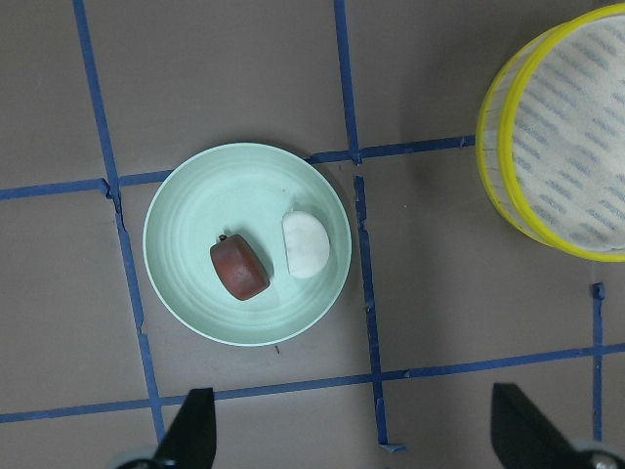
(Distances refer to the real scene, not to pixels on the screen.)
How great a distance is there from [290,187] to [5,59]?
293 mm

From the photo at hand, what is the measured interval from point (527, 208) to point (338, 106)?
197mm

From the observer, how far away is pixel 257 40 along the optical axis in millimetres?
426

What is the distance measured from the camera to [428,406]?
495 mm

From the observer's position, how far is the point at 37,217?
0.450 m

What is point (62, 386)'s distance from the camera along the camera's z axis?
48.2cm

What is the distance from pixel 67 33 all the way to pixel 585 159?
0.483 meters

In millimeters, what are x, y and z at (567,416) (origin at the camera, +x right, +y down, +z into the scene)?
(280, 200, 501)

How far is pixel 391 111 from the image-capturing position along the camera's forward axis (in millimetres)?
440

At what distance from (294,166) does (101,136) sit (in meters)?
0.190

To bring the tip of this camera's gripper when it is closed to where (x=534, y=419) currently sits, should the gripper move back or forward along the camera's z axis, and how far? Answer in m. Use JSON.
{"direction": "back", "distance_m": 0.038}

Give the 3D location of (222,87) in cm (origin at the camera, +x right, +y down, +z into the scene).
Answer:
(-8.9, -14.2, 43.3)

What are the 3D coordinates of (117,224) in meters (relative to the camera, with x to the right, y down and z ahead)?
(-0.197, -0.012, 0.453)

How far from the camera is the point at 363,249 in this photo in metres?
0.462

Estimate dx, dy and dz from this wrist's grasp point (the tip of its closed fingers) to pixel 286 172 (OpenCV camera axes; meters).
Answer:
(-0.040, -0.119, 0.277)

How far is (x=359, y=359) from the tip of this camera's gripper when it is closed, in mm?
333

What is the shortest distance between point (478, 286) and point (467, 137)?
15.4 centimetres

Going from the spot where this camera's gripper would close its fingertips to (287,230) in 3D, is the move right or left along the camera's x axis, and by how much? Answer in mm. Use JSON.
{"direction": "left", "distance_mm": 38}

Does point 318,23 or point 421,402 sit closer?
point 318,23

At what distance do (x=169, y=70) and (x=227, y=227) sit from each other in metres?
0.158

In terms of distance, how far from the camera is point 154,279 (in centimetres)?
43.5

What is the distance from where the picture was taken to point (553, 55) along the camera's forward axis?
377 millimetres

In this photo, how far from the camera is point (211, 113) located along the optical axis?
0.437 m

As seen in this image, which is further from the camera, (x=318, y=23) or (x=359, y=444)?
(x=359, y=444)

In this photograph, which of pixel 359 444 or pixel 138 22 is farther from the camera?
pixel 359 444
